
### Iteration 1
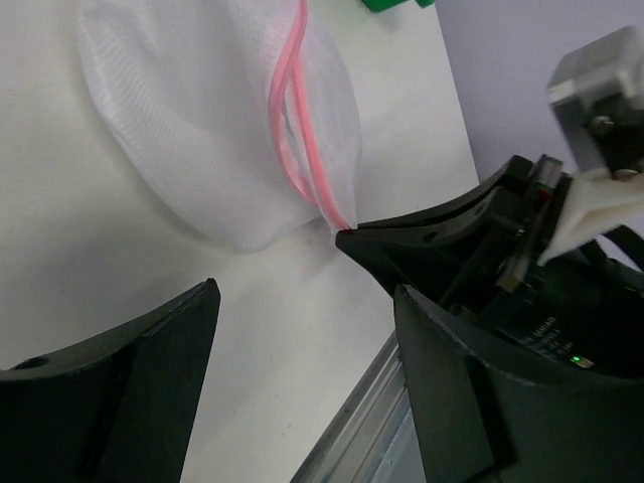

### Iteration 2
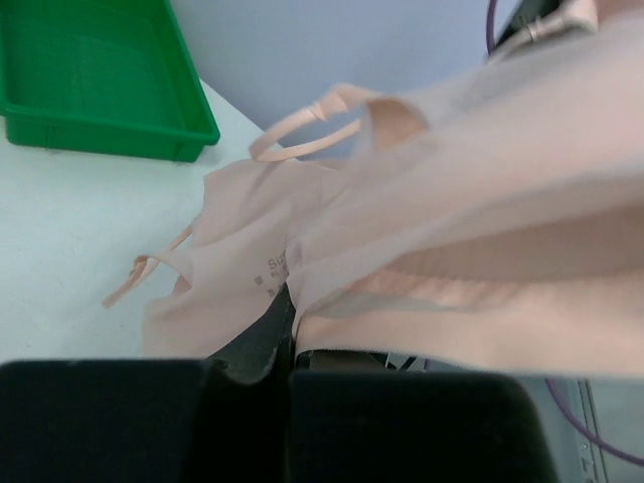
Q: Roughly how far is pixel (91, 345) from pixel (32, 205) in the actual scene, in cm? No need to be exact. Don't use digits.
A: Seventeen centimetres.
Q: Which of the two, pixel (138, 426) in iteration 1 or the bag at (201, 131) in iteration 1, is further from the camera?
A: The bag at (201, 131) in iteration 1.
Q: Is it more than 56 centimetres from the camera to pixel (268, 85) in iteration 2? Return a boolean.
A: True
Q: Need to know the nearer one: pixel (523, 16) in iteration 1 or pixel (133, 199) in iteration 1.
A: Pixel (133, 199) in iteration 1.
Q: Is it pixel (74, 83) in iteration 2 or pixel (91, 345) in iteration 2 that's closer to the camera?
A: Pixel (91, 345) in iteration 2.
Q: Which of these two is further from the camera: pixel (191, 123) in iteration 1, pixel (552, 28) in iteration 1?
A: Pixel (552, 28) in iteration 1.
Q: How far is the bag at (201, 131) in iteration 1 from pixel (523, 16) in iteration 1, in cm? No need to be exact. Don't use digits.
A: Fifty-one centimetres.
